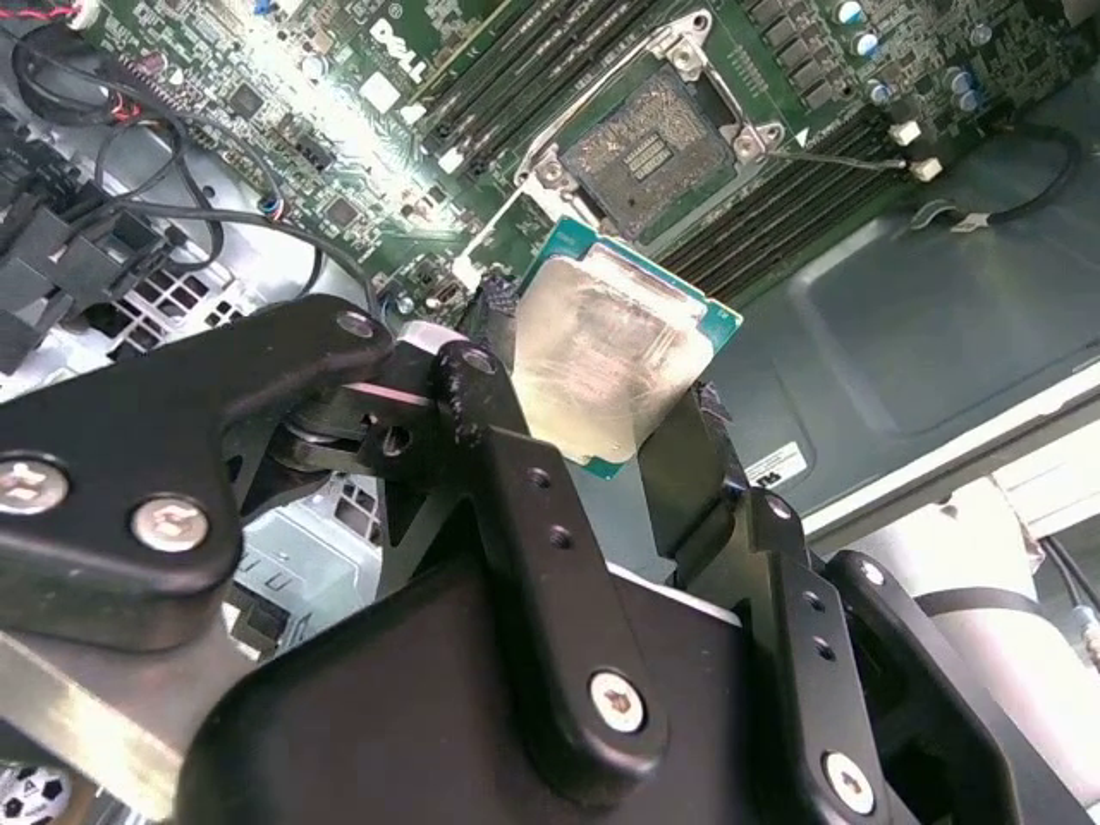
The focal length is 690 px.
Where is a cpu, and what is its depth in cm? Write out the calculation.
Location: (611, 353)
Edge pixels: (523, 281), (673, 405)
Size in pixels = √((673 - 523)² + (405 - 281)²) = 195 px
Real size ≈ 4.3 cm
Distance from the camera = focal length · real size / size in pixels = 690 · 4.3 / 195 = 15.2 cm
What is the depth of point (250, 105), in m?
0.288
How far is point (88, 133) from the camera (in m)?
0.287
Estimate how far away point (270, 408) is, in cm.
8.4
